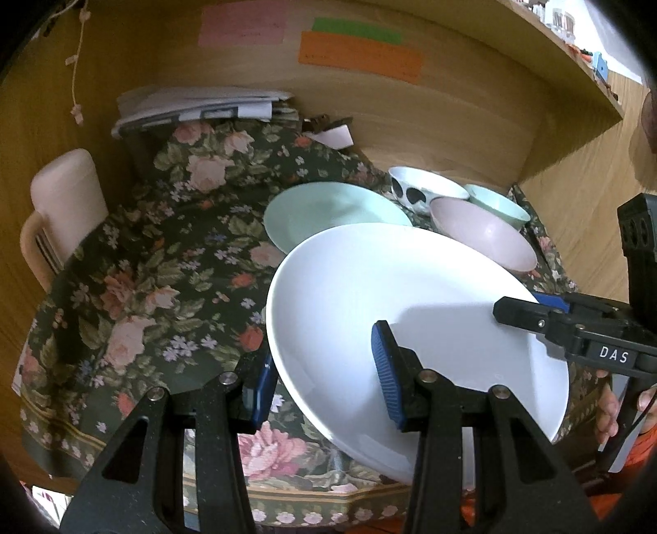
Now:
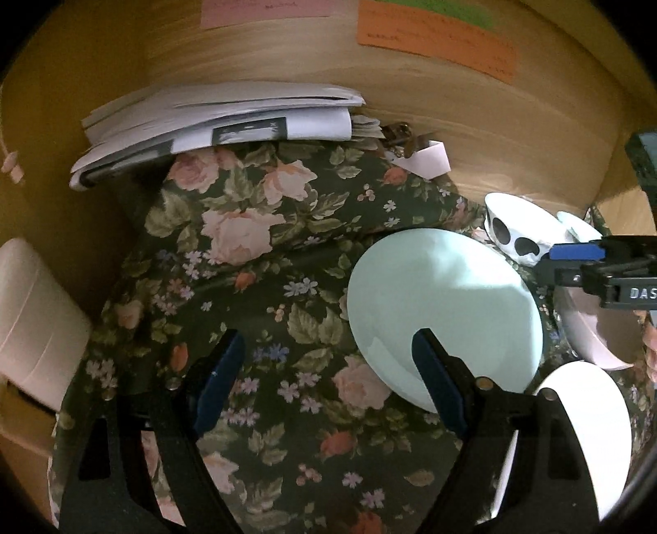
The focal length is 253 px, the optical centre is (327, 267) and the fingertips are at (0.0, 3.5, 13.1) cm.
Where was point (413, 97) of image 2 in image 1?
[336, 97]
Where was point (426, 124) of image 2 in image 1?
[344, 115]
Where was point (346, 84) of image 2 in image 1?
[288, 87]
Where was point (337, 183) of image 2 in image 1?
[265, 144]
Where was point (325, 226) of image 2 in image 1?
[258, 169]
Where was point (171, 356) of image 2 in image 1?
[153, 246]
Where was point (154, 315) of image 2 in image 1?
[146, 222]
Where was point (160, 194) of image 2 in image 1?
[166, 144]
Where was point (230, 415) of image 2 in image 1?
[182, 264]
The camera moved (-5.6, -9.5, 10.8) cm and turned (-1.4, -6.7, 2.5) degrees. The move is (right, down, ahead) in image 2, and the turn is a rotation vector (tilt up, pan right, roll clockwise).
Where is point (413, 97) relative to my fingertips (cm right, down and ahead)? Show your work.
Match in image 1: (336, 97)
Lens distortion: too large to triangulate
Estimated depth: about 22.6 cm
Right of the camera: about 9.7 cm
Down from the camera: about -19.2 cm
From the fingertips = (right, down, depth) - fingertips = (9.7, -19.2, 22.6) - (0.0, 3.5, 13.1) = (9.7, -22.7, 9.5) cm
Between the fingers? no
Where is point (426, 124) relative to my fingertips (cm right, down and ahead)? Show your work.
Match in image 1: (344, 115)
Lens distortion: too large to triangulate
Estimated depth: about 24.8 cm
Right of the camera: about 11.8 cm
Down from the camera: about -17.0 cm
From the fingertips = (right, down, depth) - fingertips = (11.8, -17.0, 24.8) - (0.0, 3.5, 13.1) = (11.8, -20.5, 11.7) cm
Between the fingers? no
